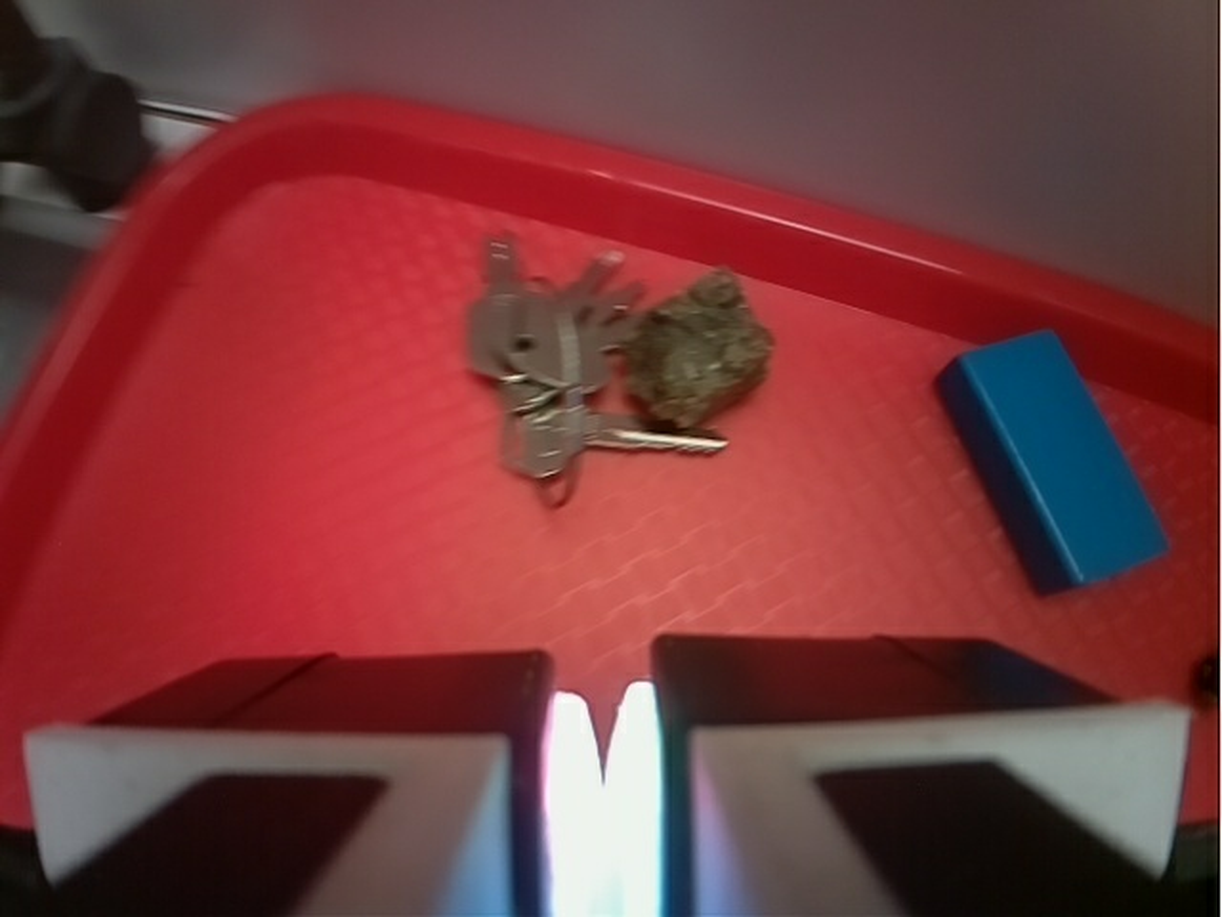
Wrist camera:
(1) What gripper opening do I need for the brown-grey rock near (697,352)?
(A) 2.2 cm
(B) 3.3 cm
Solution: (B) 3.3 cm
